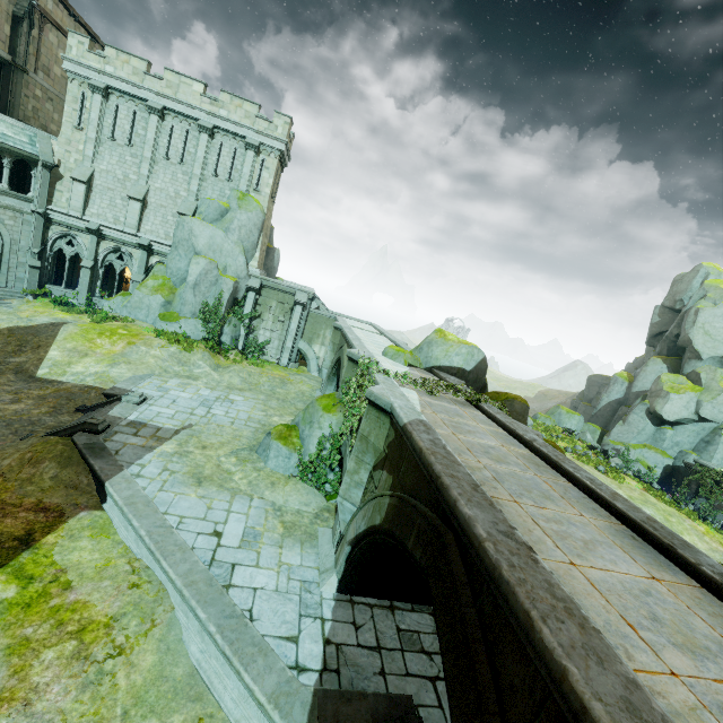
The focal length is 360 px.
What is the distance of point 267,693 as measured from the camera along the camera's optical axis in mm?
6430

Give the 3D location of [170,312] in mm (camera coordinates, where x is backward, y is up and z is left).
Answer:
(-24453, 3324, 12953)

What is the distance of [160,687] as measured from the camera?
6.91 metres

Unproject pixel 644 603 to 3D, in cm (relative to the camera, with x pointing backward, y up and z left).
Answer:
(-415, -278, -325)

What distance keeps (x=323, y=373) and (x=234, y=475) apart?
11.7 metres

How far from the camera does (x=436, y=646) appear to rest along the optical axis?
27.6 feet

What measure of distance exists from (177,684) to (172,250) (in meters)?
24.6

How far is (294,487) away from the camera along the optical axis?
12562mm

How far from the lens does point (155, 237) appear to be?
25.0 metres

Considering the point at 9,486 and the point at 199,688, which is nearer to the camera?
the point at 199,688

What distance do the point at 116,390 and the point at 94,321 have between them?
8877 millimetres

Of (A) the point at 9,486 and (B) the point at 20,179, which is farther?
(B) the point at 20,179

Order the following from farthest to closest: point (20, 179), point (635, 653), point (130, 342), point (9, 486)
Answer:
point (20, 179) → point (130, 342) → point (9, 486) → point (635, 653)

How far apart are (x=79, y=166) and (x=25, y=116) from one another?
22.3 ft

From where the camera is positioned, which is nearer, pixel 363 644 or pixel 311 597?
pixel 363 644

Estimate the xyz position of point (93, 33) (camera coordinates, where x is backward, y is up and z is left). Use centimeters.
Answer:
(-2931, 2661, 2176)

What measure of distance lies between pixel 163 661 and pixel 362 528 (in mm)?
4679

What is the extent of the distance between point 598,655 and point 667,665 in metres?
1.12

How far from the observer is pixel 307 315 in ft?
91.0

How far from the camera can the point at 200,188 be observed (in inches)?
987

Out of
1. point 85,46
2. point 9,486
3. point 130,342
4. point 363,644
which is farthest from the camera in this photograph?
point 85,46

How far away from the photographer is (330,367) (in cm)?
2206

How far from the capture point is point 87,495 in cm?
1066
